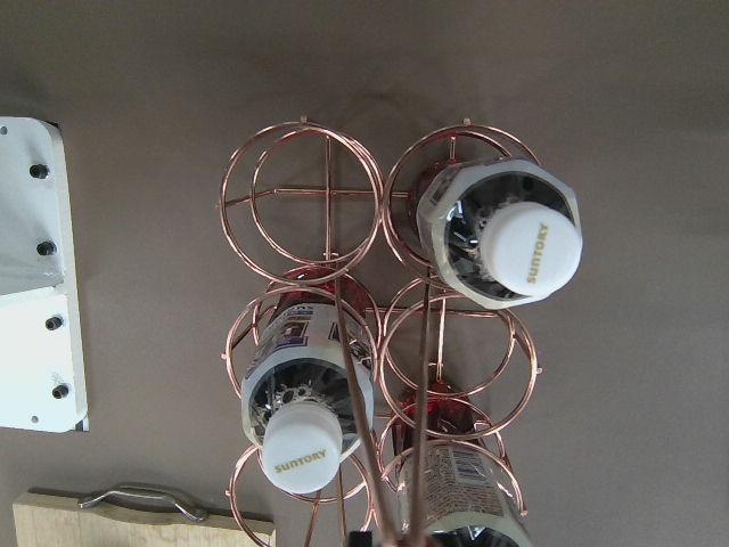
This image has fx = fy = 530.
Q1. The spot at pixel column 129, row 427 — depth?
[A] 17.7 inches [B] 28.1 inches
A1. A

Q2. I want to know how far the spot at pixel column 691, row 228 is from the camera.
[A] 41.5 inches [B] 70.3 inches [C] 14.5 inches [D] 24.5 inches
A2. C

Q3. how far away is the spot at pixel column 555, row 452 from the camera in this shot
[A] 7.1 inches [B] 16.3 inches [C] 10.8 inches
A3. B

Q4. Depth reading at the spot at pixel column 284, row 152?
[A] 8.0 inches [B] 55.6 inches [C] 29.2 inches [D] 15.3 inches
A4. D

